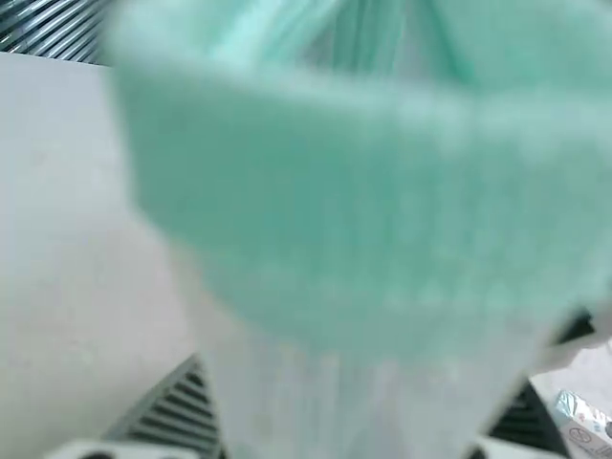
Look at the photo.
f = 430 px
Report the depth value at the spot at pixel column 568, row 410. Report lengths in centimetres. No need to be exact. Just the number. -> 23
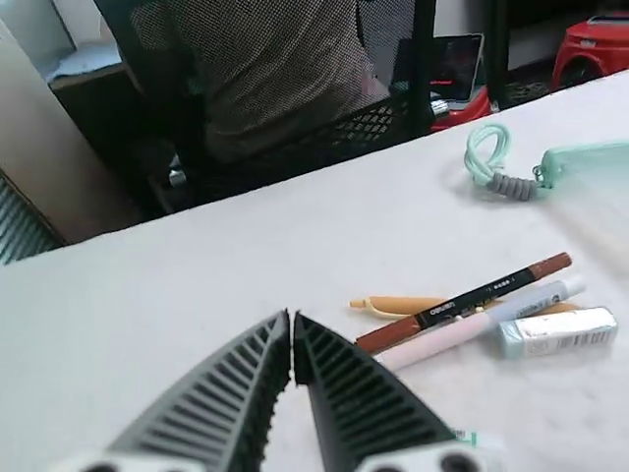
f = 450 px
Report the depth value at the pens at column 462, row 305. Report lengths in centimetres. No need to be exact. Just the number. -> 25
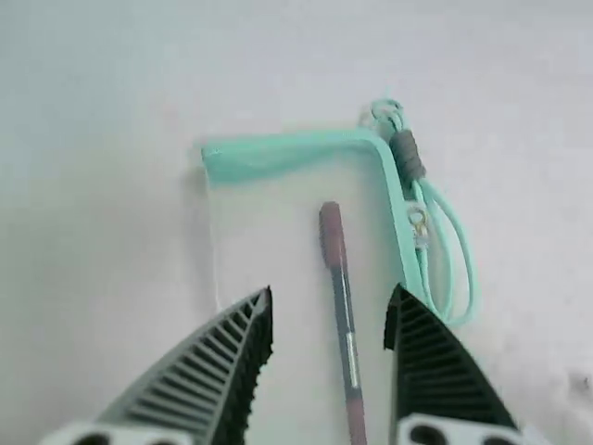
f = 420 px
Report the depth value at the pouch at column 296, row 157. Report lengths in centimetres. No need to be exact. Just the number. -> 27
